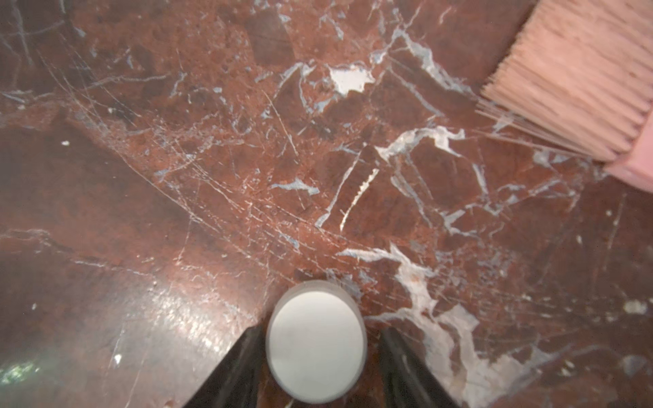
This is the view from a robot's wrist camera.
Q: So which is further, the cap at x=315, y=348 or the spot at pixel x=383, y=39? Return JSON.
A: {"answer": "spot at pixel x=383, y=39"}
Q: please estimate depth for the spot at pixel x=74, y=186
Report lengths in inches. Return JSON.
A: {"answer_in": 4.3}
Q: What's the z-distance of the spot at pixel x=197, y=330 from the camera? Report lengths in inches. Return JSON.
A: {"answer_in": 3.9}
